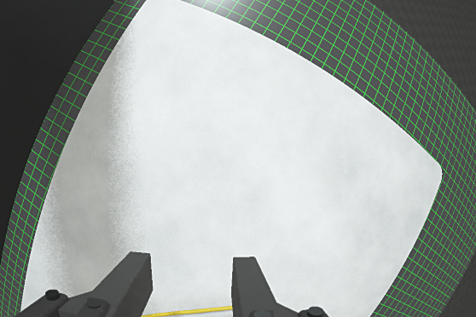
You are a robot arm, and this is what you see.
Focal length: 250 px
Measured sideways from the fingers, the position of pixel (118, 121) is 65 mm to the left.
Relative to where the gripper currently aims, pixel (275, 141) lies 55 mm to the right and 61 mm up.
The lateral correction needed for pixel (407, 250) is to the right.
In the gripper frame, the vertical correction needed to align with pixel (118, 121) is 77 mm up.
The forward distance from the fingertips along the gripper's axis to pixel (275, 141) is 86 mm.
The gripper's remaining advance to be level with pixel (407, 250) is 83 mm.
